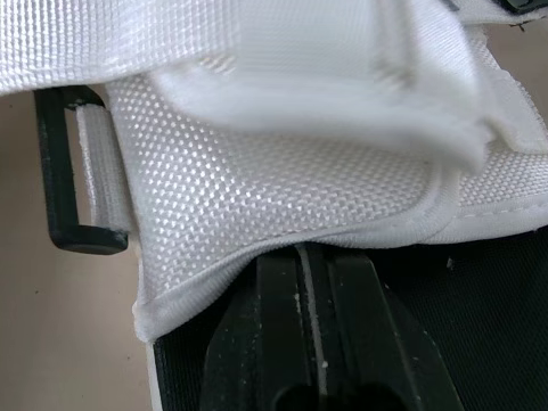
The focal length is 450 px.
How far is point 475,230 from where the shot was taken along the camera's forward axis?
0.10 metres

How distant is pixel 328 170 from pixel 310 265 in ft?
0.06

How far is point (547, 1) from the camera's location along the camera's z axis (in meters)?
0.15

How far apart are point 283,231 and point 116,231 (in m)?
0.03

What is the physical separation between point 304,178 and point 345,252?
0.59 inches

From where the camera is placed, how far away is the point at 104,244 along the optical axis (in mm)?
82

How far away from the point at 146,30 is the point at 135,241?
0.04 metres

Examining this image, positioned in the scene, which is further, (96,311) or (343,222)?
(96,311)

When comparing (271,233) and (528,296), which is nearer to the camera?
(271,233)

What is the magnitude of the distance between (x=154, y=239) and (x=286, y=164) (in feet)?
0.09

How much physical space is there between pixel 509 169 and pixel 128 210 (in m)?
0.09

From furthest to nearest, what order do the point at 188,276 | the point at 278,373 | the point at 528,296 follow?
1. the point at 528,296
2. the point at 188,276
3. the point at 278,373

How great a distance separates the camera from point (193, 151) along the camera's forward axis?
0.08 meters

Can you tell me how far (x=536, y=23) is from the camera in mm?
161

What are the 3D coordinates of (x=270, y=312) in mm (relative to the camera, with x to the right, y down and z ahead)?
(-1, 15, 64)

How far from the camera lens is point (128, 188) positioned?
0.275ft

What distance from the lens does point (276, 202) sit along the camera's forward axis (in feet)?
0.26

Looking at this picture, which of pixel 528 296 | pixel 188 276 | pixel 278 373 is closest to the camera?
pixel 278 373

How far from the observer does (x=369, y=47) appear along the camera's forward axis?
0.08m

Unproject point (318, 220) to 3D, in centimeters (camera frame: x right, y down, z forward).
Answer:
(0.7, 0.2, 7.7)

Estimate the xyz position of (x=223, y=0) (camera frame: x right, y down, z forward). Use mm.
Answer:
(-9, -35, 75)

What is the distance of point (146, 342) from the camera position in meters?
0.08

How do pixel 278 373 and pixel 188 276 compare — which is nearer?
pixel 278 373
